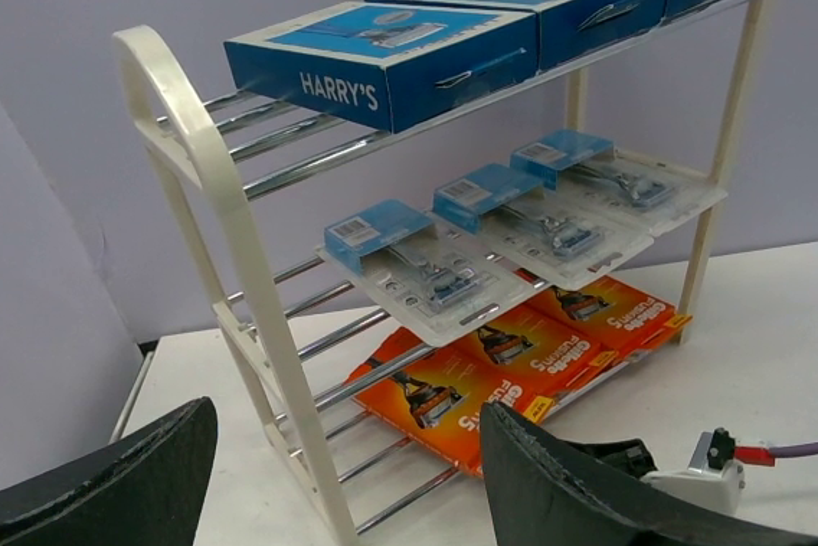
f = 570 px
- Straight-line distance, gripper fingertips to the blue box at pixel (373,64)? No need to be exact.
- 20 centimeters
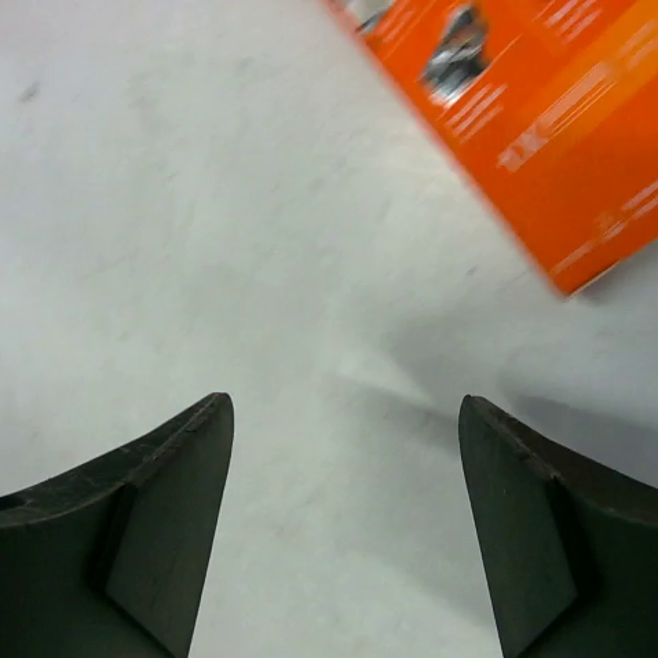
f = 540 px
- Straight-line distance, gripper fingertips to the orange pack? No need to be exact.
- 9 centimeters
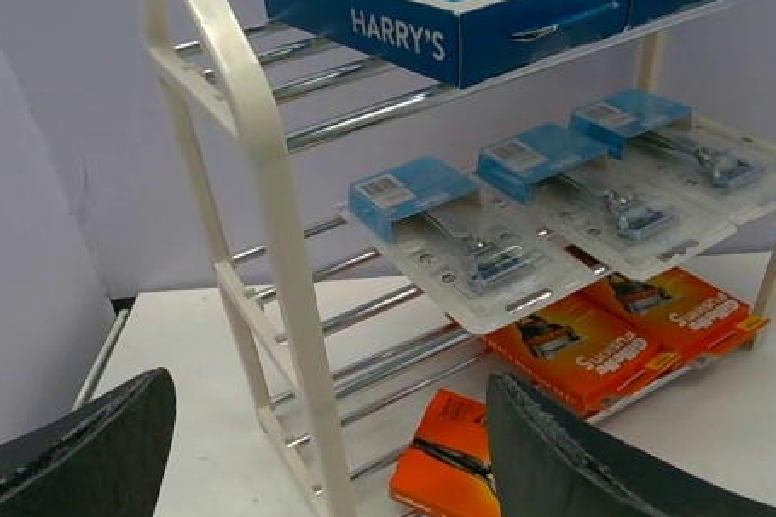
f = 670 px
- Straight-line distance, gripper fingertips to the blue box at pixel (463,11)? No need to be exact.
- 20 centimeters
